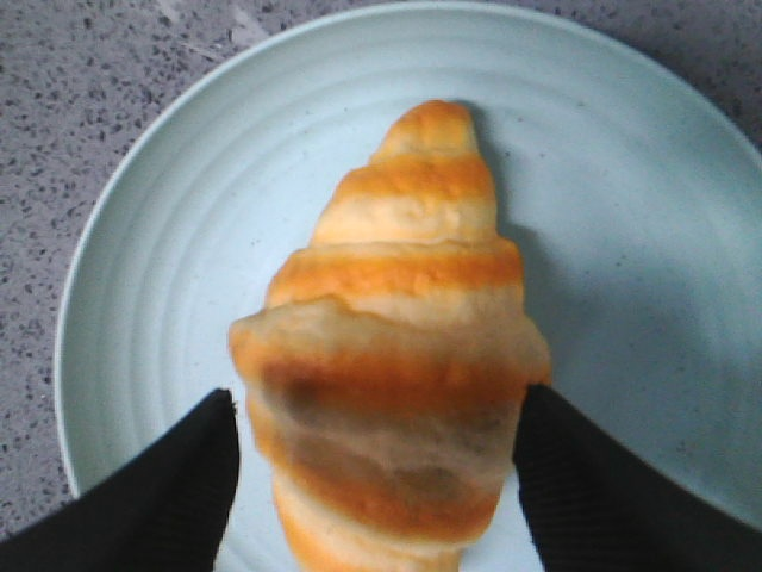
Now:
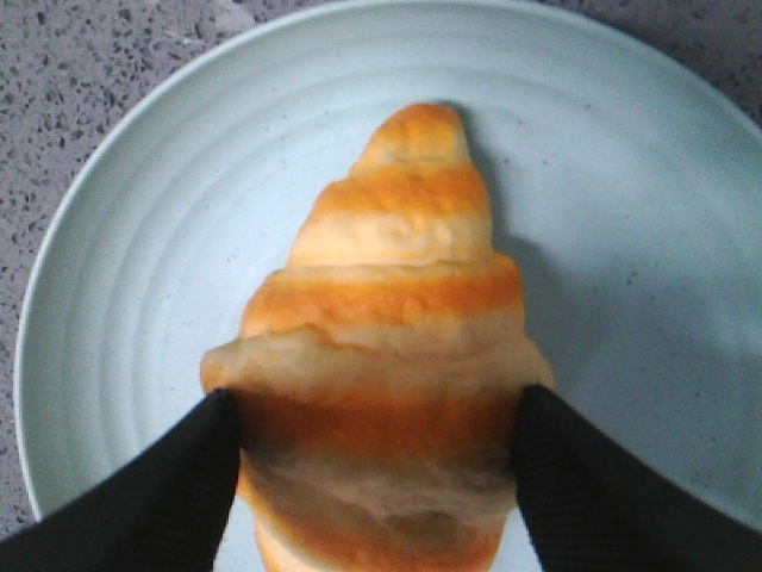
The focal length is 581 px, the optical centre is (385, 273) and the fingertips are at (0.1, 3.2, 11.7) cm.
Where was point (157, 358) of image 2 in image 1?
[184, 334]
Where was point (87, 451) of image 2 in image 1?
[117, 421]
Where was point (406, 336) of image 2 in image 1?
[416, 306]
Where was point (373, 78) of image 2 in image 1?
[389, 78]
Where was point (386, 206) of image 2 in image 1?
[401, 190]
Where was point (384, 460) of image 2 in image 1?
[393, 417]
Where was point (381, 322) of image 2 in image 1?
[394, 293]
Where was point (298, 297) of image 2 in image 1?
[320, 270]
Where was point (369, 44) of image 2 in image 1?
[387, 47]
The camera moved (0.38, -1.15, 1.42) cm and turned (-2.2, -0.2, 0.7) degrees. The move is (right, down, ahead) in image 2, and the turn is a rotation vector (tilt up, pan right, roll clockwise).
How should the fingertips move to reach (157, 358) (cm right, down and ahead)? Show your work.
In image 1: (184, 334)
Lens distortion: small
Without the rotation = (184, 334) rotated by (2.2, 0.2, -0.7) degrees = (188, 314)
Shift in y = 314 - 358 = -44 px
Pixels from centre = 314 - 273 = 41 px
Depth = (focal length * move down - pixels from centre * move ahead) / shift = (581 * (-1.15) - 41 * 1.42) / (-44) = (-668.15 - 58.22) / (-44) = -726.37 / (-44) = 16.5 cm
Right of the camera = (x - centre x) * depth / focal length = (157 - 385) * 16.5 / 581 = -6.5 cm
Down from the camera = (y - centre y) * depth / focal length = (358 - 273) * 16.5 / 581 = 2.4 cm
From the fingertips = (right, down, depth) - fingertips = (-6.5, 2.4, 16.5) - (0.1, 3.2, 11.7) = (-6.6, -0.8, 4.8) cm
Between the fingers? no
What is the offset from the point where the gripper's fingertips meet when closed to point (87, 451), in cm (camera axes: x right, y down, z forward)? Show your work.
In image 1: (117, 421)
Lens distortion: small
Without the rotation = (117, 421) rotated by (2.2, 0.2, -0.7) degrees = (124, 400)
Shift in y = 400 - 451 = -51 px
Pixels from centre = 400 - 273 = 127 px
Depth = (focal length * move down - pixels from centre * move ahead) / shift = (581 * (-1.15) - 127 * 1.42) / (-51) = (-668.15 - 180.34) / (-51) = -848.49 / (-51) = 16.6 cm
Right of the camera = (x - centre x) * depth / focal length = (87 - 385) * 16.6 / 581 = -8.5 cm
Down from the camera = (y - centre y) * depth / focal length = (451 - 273) * 16.6 / 581 = 5.1 cm
From the fingertips = (right, down, depth) - fingertips = (-8.5, 5.1, 16.6) - (0.1, 3.2, 11.7) = (-8.6, 1.9, 4.9) cm
Between the fingers? no
